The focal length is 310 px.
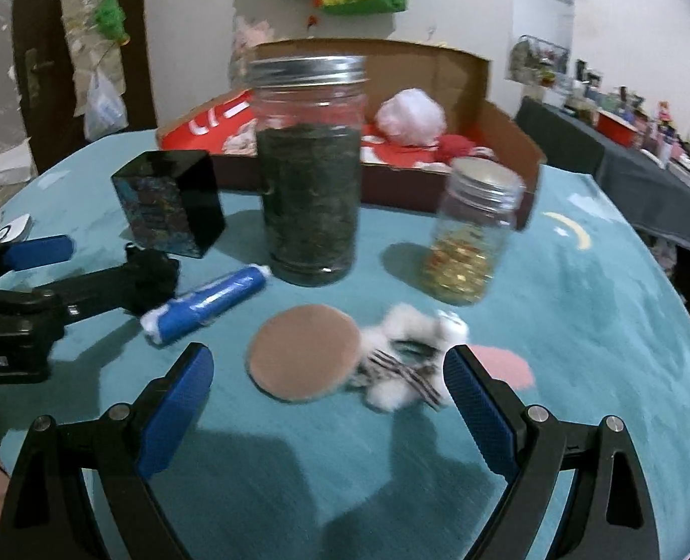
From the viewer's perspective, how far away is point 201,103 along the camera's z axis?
1262 millimetres

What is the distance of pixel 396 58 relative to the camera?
1.182 feet

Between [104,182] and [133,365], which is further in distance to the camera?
[104,182]

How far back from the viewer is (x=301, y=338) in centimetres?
14.5

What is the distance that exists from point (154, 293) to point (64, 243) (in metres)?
0.089

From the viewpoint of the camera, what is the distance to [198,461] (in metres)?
0.104

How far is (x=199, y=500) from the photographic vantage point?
3.59 inches

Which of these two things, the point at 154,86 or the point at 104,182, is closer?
the point at 104,182

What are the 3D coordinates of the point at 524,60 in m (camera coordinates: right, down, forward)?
(0.753, -0.872, 0.867)

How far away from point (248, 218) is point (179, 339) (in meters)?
0.122

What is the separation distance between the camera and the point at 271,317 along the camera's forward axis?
0.158 metres

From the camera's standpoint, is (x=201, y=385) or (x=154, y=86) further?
(x=154, y=86)

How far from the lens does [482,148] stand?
0.967ft

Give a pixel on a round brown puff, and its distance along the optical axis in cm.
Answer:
(304, 352), 14.0 cm

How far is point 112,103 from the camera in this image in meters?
0.861

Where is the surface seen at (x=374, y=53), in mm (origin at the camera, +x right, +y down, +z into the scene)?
(49, -326, 361)

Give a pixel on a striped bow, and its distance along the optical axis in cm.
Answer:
(410, 364), 13.5 cm

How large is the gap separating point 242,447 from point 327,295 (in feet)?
0.323

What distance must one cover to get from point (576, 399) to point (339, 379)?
0.132m
